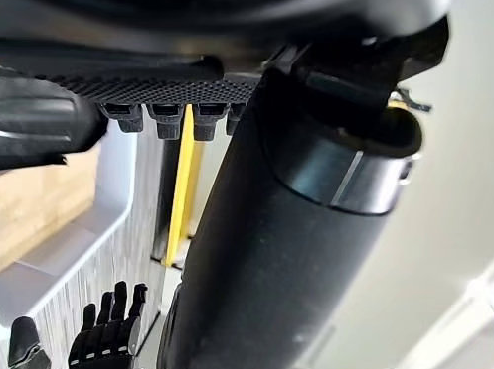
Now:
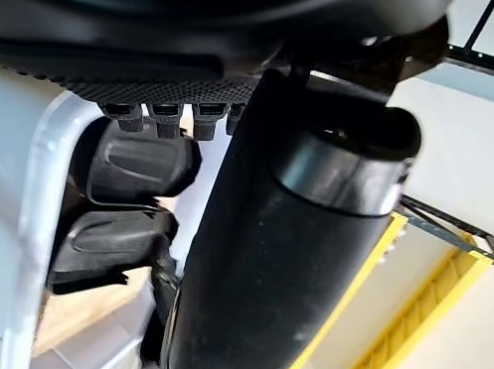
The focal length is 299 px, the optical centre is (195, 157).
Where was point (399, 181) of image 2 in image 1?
on the gripper
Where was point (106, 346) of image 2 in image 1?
[74, 247]
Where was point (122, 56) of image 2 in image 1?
on the gripper
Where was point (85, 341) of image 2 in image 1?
[50, 248]
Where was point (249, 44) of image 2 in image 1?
on the gripper
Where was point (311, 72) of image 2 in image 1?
on the gripper
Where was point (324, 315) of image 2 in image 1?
on the gripper
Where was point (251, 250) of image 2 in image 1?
on the gripper
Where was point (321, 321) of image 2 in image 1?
on the gripper
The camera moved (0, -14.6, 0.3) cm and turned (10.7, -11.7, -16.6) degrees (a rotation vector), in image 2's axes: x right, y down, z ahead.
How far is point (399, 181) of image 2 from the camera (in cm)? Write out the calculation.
In image 1: it moves with the camera, so can't triangulate
Estimated depth ≈ 5.9 cm
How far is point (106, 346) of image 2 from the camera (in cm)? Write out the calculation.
In image 1: (74, 247)
Lens distortion: small
Corrected for the turn = (74, 247) rotated by (-10.7, 11.7, 16.6) degrees = (107, 272)
Disparity in y = 272 - 346 = -74 px
Pixels from centre = 272 - 157 = 115 px
Depth = (focal length × move down - pixels from centre × move ahead) / disparity = (299 × (-14.6) - 115 × 0.3) / (-74) = (-4365.4 - 34.5) / (-74) = -4399.9 / (-74) = 59.5 cm
